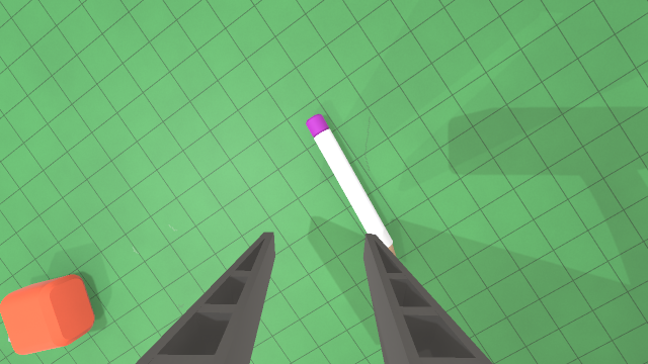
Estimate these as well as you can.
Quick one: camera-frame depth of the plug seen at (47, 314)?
The camera is 13.4 centimetres from the plug seen at (47, 314).
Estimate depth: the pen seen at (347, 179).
About 13.0 centimetres.
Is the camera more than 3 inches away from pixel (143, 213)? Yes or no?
yes
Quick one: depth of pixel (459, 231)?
I'd say 13.8 centimetres.
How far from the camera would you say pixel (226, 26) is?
Close to 13.8 centimetres.
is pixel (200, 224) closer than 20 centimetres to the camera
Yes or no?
yes
